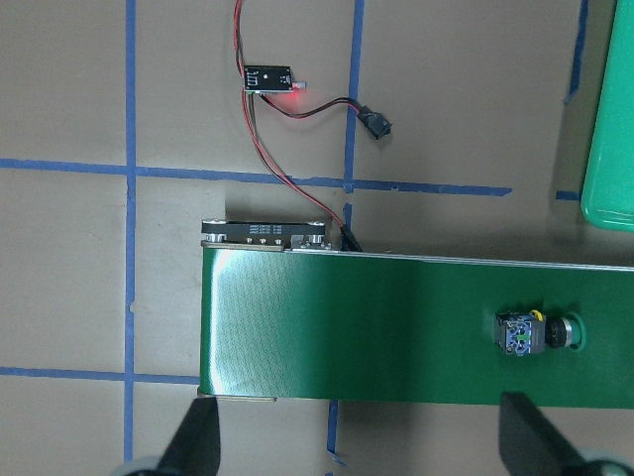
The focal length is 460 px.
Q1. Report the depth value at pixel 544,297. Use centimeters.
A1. about 46 cm

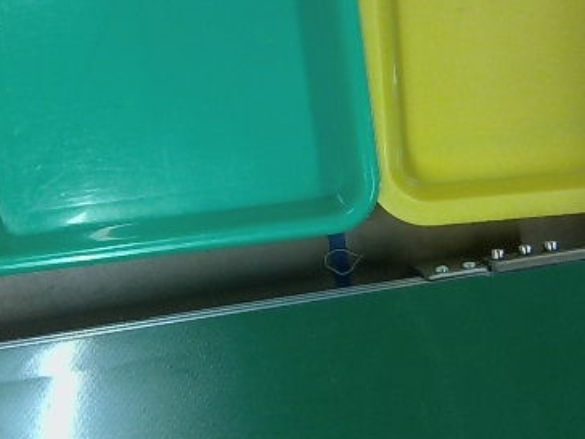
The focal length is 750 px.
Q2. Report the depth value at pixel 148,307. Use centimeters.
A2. about 47 cm

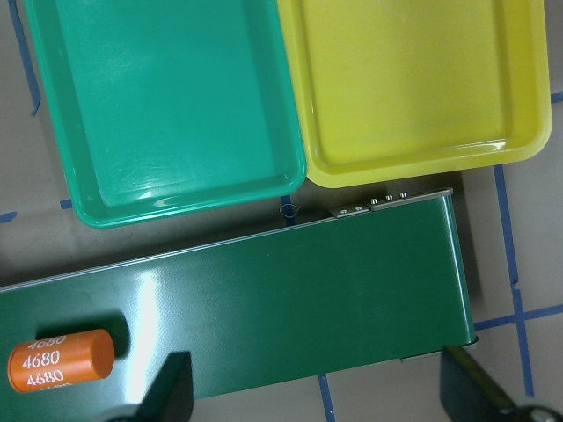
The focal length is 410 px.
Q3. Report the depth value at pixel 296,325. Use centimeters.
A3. about 40 cm

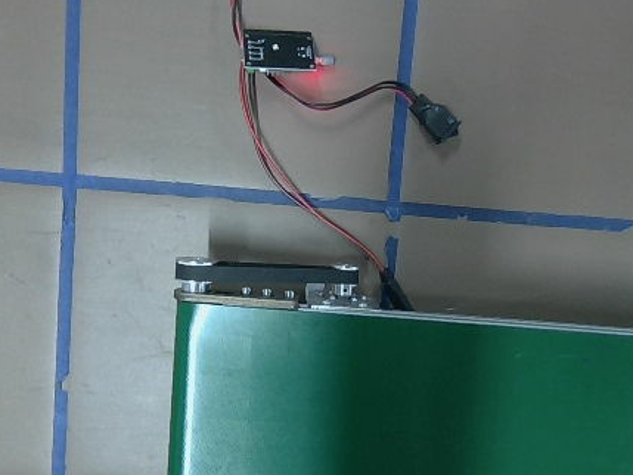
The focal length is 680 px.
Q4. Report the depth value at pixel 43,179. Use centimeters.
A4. about 51 cm

